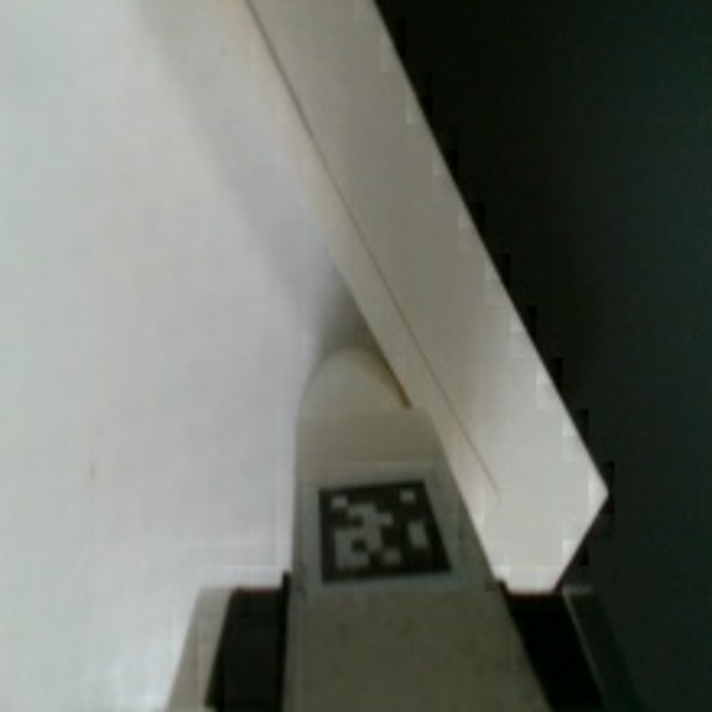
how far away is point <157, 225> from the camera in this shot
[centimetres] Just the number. 14.0
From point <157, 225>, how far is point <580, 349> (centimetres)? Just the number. 12.4
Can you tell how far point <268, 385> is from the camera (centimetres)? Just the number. 14.9
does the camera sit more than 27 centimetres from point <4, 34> No.
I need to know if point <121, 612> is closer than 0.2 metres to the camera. Yes.
